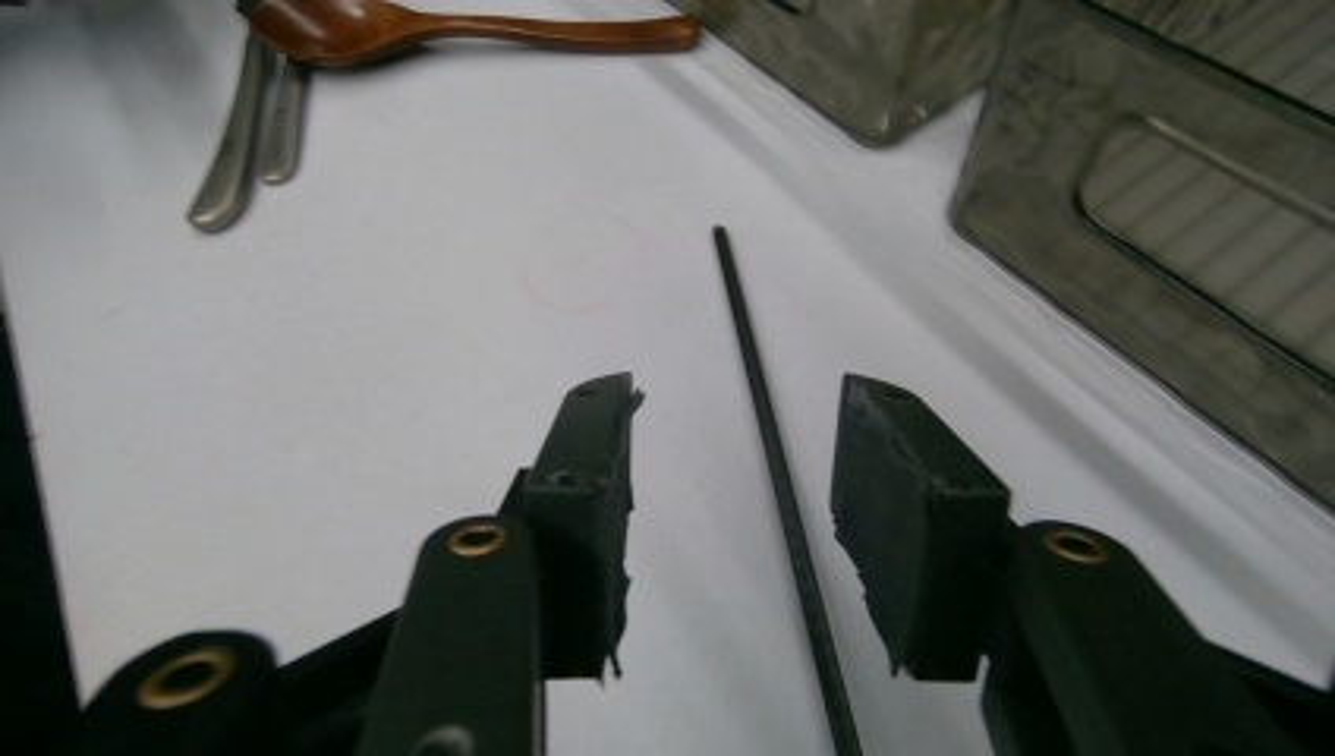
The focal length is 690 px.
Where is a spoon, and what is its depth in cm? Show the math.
Location: (332, 33)
Endpoints: (256, 33), (697, 33)
Size in pixels = 697 - 256 = 441 px
Actual size ~ 17.7 cm
Distance = focal length * actual size / size in pixels = 690 * 17.7 / 441 = 27.7 cm
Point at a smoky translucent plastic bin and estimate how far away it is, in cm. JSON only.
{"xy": [1147, 190], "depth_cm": 20.0}
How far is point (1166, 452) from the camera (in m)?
0.165
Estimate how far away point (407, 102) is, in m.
0.269
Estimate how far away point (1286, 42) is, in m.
0.228
